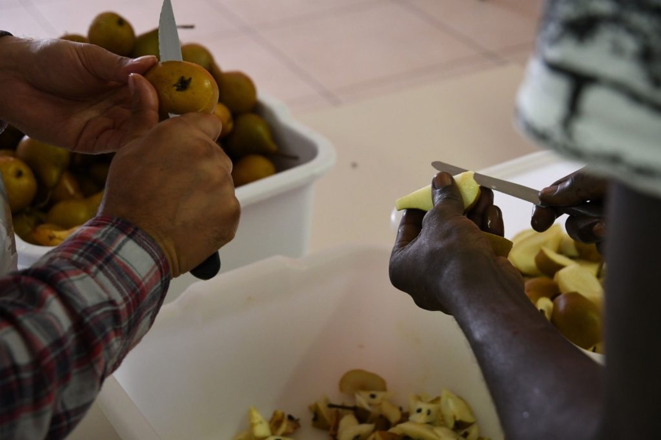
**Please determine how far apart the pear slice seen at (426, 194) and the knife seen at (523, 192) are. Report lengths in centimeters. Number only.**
9.9

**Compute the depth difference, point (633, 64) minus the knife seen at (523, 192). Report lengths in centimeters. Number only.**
-46.5

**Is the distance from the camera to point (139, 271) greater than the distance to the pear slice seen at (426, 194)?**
no

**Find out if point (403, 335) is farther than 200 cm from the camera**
no

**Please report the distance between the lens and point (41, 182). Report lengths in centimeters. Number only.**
151.3

